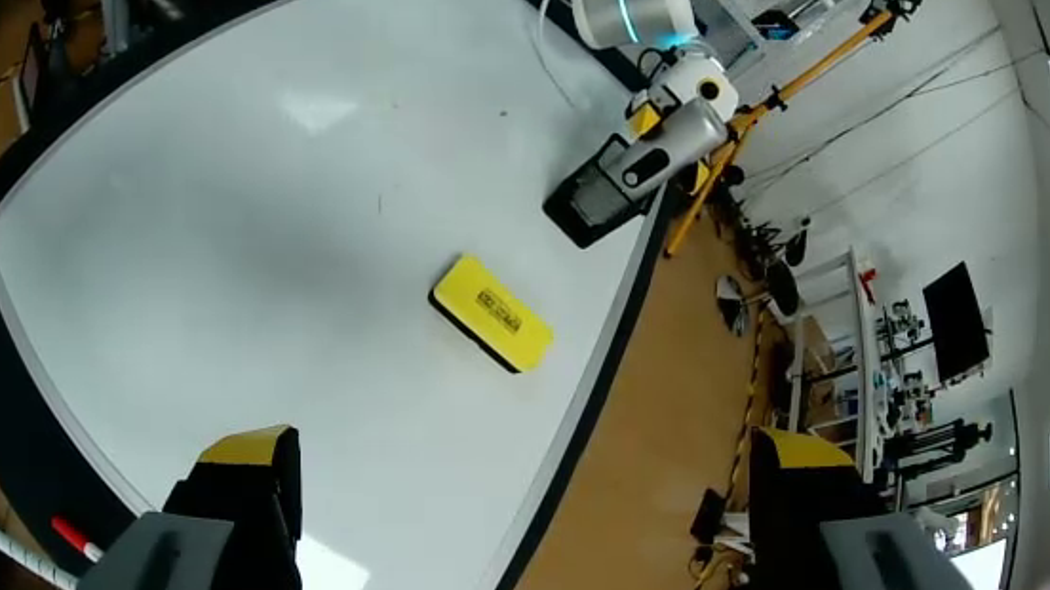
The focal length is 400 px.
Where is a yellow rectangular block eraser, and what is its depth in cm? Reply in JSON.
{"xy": [466, 295], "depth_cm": 33.0}
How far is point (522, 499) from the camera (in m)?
0.307
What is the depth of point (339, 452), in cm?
24.9
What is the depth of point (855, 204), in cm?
203.1
